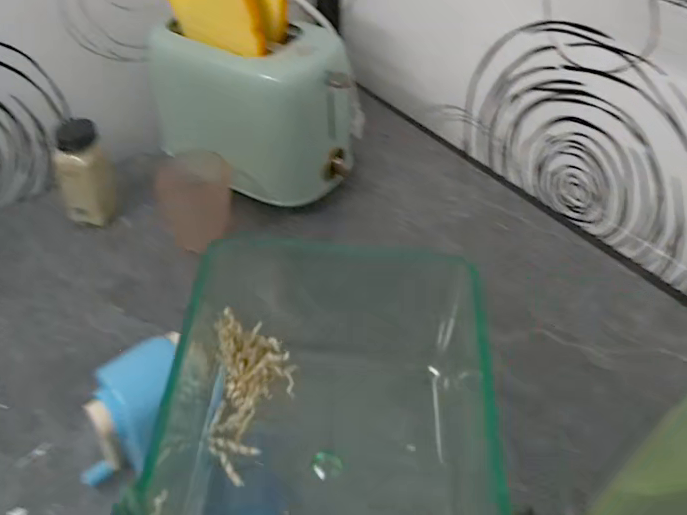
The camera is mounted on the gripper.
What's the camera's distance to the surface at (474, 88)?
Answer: 81.3 cm
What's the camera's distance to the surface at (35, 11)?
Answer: 73.1 cm
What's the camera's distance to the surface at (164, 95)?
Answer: 74.0 cm
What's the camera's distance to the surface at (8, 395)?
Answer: 57.4 cm
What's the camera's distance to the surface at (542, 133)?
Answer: 75.9 cm
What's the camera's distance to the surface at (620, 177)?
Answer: 70.3 cm
